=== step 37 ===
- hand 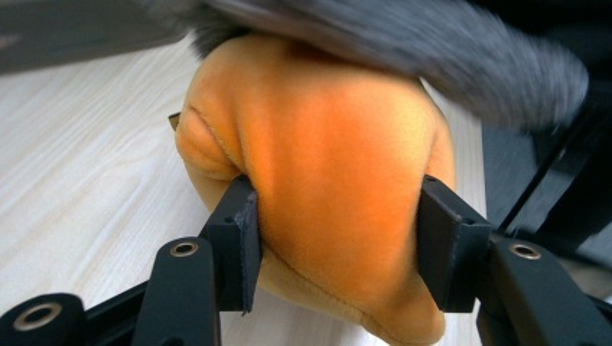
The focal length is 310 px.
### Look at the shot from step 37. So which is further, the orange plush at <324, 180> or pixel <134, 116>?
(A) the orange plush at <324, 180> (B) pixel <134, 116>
B

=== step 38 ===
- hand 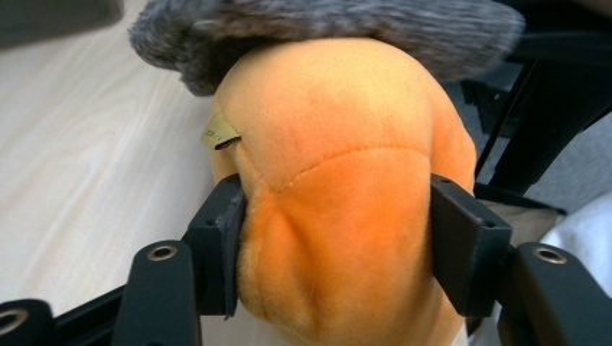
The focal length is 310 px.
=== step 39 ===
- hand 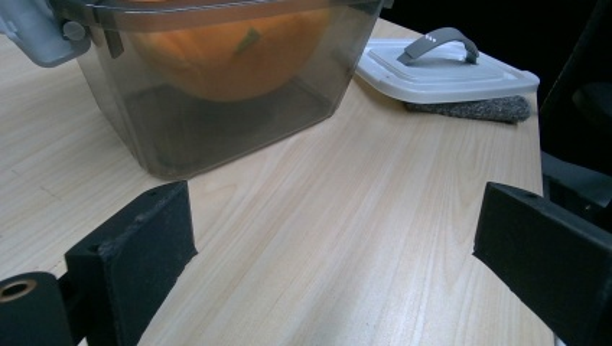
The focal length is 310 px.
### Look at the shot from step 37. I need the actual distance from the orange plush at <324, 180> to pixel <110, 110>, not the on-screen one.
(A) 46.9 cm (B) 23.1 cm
B

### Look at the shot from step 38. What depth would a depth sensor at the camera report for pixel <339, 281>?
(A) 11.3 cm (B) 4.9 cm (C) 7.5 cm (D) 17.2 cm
C

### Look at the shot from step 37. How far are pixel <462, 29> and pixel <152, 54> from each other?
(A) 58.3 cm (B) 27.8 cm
B

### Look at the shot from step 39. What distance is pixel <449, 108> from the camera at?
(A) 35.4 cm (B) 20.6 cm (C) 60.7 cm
A

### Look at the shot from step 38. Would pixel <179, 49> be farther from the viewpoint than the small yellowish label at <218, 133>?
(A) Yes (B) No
A

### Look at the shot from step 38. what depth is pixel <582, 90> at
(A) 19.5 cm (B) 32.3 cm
B

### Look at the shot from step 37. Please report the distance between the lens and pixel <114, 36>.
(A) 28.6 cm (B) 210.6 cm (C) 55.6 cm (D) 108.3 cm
A

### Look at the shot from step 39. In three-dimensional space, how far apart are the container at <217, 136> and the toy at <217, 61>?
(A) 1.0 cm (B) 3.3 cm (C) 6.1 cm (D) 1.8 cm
C

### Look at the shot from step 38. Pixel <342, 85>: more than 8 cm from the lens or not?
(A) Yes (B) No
A

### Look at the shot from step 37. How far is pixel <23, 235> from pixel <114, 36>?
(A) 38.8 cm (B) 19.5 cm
B

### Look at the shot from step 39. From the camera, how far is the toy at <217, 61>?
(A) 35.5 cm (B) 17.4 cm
B

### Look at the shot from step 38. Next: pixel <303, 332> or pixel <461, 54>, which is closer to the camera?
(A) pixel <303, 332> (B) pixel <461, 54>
A

